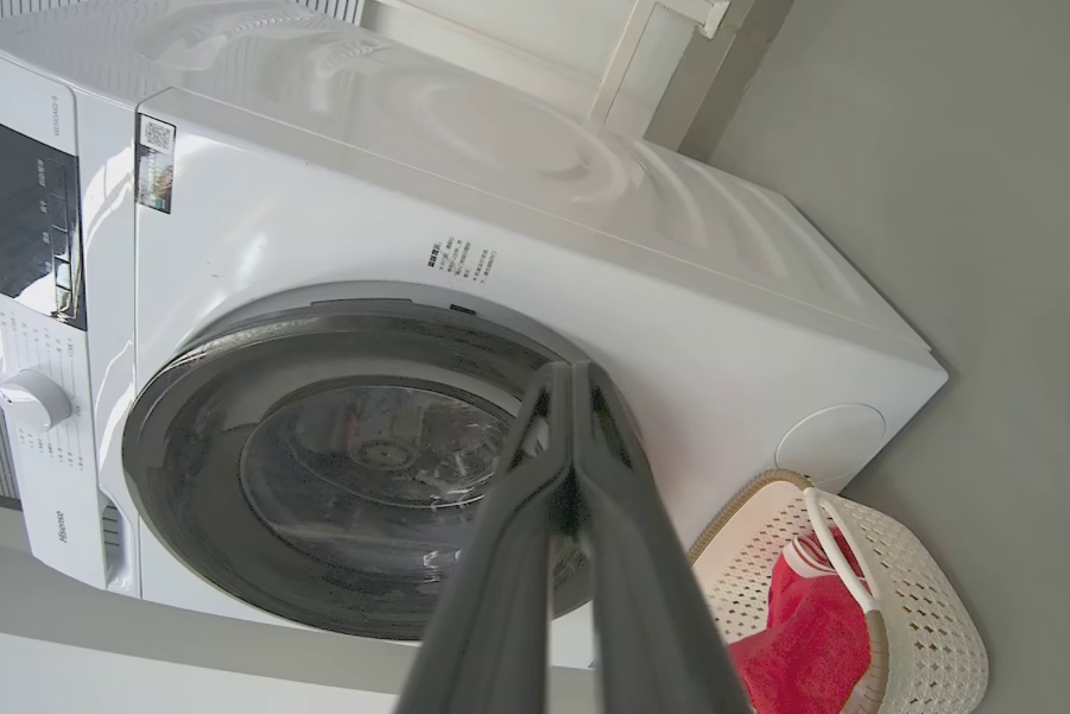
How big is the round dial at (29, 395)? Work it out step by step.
Real size ~ 5.4 cm
Edge pixels: (16, 374), (50, 428)
Size in the image = sqrt((50 - 16)**2 + (428 - 374)**2) = 64 px
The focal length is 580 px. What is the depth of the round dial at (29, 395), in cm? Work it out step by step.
Depth = focal length * real size / size in the image = 580 * 5.4 / 64 = 48.9 cm
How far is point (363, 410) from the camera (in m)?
0.554
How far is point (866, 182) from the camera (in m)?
0.757
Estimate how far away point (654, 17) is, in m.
1.289
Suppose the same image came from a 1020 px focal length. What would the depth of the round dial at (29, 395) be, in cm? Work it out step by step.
Depth = focal length * real size / size in the image = 1020 * 5.4 / 64 = 86.1 cm
